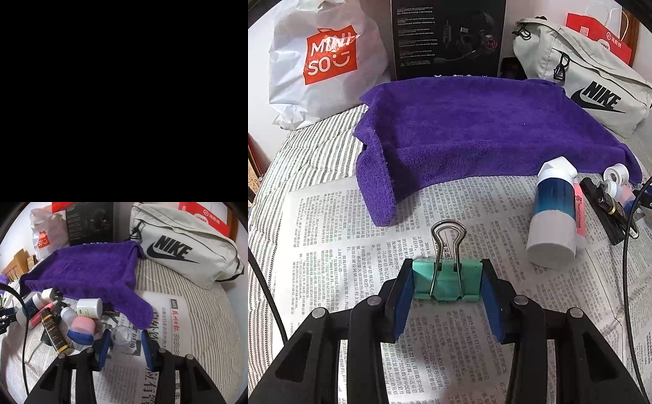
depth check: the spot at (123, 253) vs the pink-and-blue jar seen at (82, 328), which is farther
the spot at (123, 253)
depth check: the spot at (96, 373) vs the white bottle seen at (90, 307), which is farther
the white bottle seen at (90, 307)
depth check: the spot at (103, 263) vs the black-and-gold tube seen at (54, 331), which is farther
the spot at (103, 263)
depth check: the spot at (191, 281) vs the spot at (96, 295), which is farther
the spot at (191, 281)
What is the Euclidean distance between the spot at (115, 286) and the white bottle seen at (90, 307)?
approximately 4.4 centimeters
